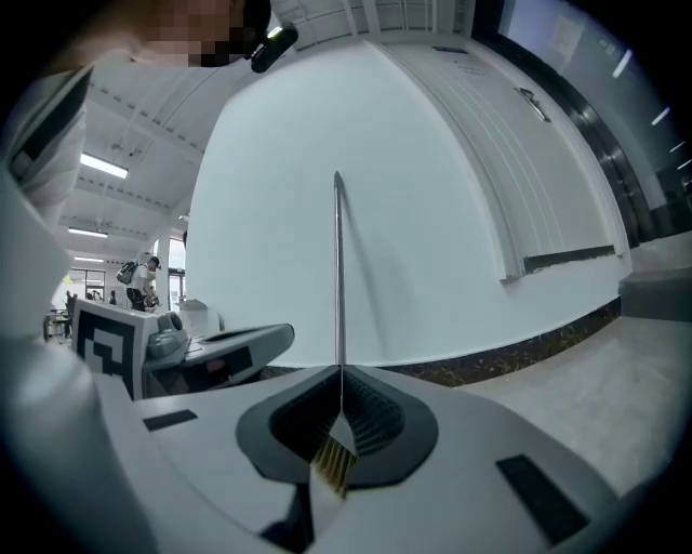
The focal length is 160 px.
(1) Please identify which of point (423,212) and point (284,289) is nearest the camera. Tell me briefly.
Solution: Closer: point (423,212)
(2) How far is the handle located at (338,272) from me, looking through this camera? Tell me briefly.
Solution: Its depth is about 0.495 meters.
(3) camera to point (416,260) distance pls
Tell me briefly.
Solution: Roughly 0.442 meters.
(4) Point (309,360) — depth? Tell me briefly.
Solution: I'd say 0.526 meters.
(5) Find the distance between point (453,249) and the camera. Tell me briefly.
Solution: Maybe 0.414 meters.
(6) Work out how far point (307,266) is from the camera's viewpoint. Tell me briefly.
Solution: Approximately 0.530 meters.
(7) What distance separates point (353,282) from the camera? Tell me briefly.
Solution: 0.490 meters or so.
